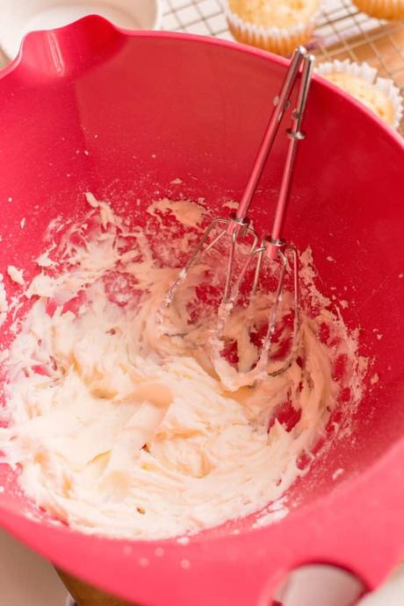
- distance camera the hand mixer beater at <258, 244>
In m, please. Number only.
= 0.554
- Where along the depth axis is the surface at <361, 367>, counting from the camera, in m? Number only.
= 0.512
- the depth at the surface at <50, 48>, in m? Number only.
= 0.507
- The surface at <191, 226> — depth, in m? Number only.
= 0.574
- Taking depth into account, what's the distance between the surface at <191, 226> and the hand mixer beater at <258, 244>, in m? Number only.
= 0.043
